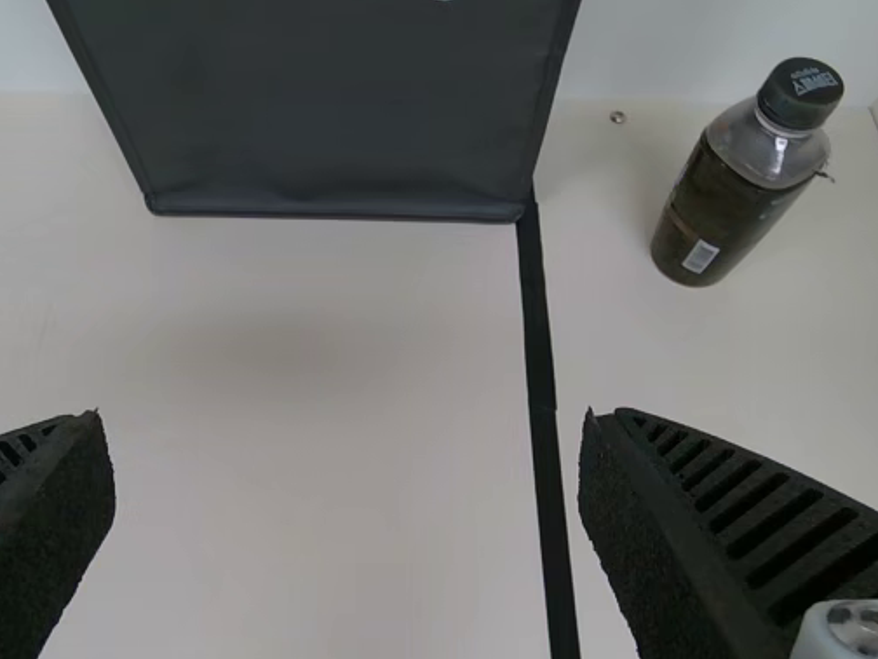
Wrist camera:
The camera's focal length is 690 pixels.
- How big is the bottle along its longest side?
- Approx. 16.6cm.
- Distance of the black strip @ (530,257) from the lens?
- Approx. 52.4cm.
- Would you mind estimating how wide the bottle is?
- Approx. 7.0cm.
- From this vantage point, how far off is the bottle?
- Approx. 40.0cm.
